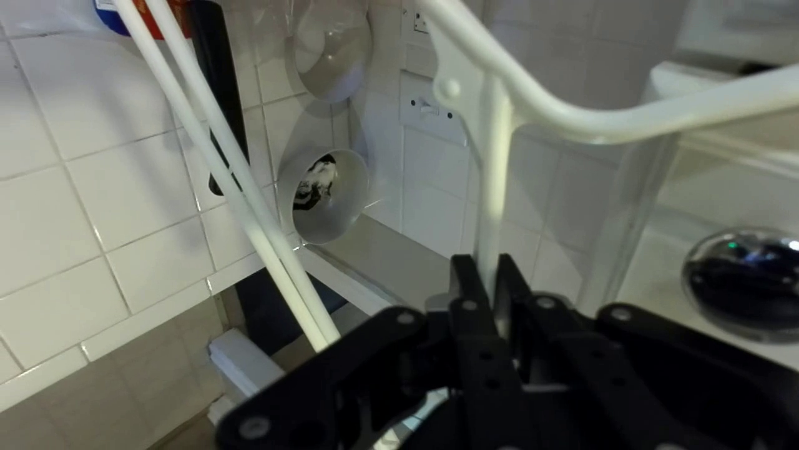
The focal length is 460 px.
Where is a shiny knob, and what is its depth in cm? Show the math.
Location: (746, 284)
Endpoints: (740, 227), (740, 334)
Size in the image = 334 - 227 = 107 px
Actual size ~ 2.7 cm
Depth = focal length * actual size / size in the image = 460 * 2.7 / 107 = 11.6 cm
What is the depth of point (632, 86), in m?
0.418
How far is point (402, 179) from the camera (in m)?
0.679
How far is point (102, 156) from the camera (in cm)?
47.0
